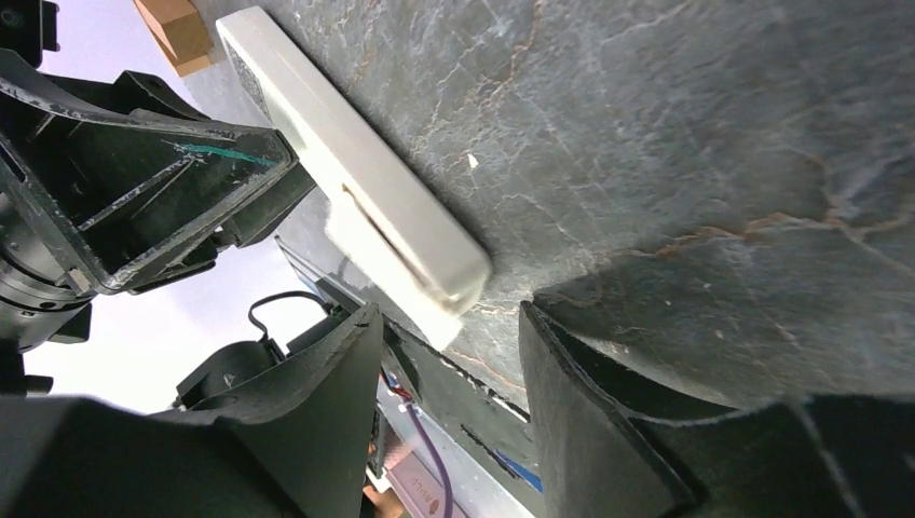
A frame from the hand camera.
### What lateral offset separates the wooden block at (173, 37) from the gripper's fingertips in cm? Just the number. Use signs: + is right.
-17.2

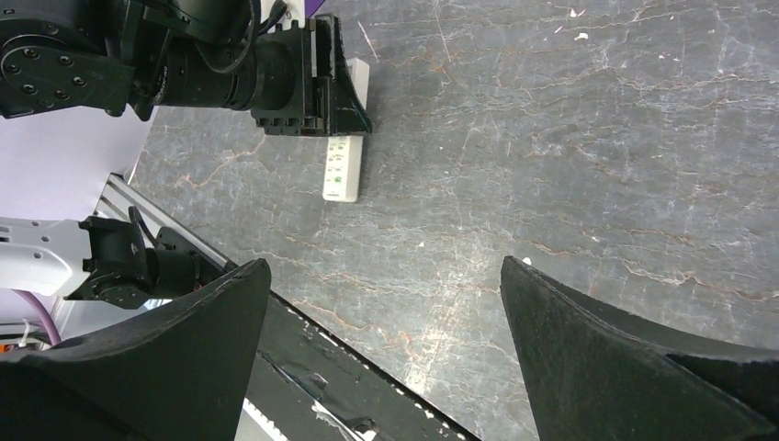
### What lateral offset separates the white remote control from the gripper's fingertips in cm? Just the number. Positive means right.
-4.2

